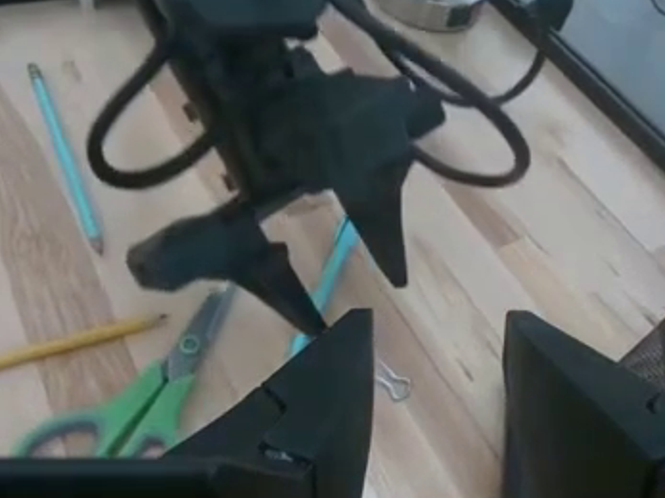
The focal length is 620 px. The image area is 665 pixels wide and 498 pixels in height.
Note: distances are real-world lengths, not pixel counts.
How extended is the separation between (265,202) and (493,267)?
221 millimetres

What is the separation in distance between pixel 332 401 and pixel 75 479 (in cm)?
3.8

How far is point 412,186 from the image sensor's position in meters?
0.490

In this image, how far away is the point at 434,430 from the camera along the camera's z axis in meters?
0.373

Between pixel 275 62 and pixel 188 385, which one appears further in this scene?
pixel 188 385

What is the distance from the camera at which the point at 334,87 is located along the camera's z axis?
10.57 inches

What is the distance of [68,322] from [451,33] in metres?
0.464

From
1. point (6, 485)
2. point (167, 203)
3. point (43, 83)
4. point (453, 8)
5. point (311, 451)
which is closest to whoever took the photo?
point (6, 485)

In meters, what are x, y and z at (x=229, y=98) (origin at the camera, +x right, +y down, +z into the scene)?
(-0.046, -0.068, 0.282)

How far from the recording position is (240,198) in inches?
11.85

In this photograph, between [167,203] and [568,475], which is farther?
[167,203]

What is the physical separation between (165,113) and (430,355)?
27.2cm

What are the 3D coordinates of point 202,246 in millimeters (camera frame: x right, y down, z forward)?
(-56, -2, 278)

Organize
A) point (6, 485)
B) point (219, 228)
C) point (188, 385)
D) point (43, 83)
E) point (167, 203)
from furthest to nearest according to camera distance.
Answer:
point (43, 83) > point (167, 203) > point (188, 385) > point (219, 228) > point (6, 485)

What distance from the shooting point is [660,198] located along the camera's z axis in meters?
0.538

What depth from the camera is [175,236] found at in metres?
0.277

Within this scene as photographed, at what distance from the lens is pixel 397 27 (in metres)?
0.619

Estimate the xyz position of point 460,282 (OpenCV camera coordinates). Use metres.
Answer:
(0.092, 0.024, 0.443)

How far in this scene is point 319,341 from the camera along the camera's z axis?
0.092 m

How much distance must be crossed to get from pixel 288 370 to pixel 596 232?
475 mm

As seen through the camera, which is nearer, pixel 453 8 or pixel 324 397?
pixel 324 397

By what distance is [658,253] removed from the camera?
0.496 metres

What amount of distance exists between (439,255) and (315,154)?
20.8 centimetres
